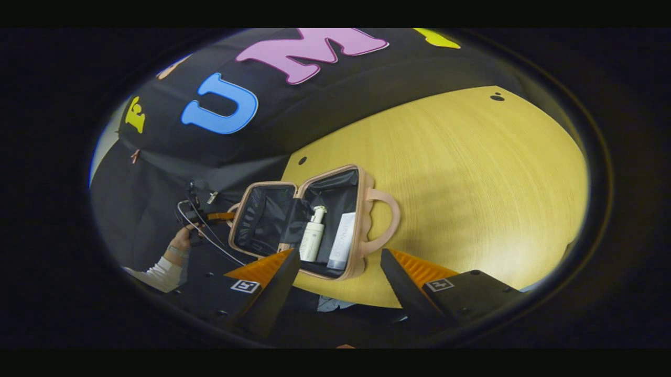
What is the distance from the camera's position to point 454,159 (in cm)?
26.0

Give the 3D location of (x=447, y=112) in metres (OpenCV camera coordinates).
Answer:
(0.341, -0.308, 0.298)

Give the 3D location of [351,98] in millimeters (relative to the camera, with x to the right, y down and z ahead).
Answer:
(55, -411, 441)

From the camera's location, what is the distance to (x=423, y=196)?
290 millimetres

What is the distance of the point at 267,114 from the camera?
47.4cm

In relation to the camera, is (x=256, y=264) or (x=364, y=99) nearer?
(x=256, y=264)

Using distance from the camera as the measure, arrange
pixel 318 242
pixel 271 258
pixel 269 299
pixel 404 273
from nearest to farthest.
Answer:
pixel 269 299 → pixel 404 273 → pixel 271 258 → pixel 318 242

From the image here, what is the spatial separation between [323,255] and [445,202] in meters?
0.320

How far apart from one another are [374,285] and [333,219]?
8.75 inches

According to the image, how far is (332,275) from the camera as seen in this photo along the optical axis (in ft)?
0.927

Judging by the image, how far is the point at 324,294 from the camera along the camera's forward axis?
13.09 inches

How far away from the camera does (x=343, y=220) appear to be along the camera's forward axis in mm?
382

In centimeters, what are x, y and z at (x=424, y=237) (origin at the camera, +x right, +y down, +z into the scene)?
(16.6, 7.7, 25.4)

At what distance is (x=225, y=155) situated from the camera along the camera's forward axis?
54.1 centimetres

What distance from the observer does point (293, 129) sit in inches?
22.97

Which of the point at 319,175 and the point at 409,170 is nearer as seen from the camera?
the point at 409,170

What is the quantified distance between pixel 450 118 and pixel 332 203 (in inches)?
18.39

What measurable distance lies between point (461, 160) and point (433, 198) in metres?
0.128

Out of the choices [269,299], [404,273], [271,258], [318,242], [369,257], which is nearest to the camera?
[269,299]

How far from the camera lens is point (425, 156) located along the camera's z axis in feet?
1.037

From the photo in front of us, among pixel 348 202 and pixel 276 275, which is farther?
pixel 348 202

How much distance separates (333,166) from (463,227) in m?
0.435

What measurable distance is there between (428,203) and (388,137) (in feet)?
0.869
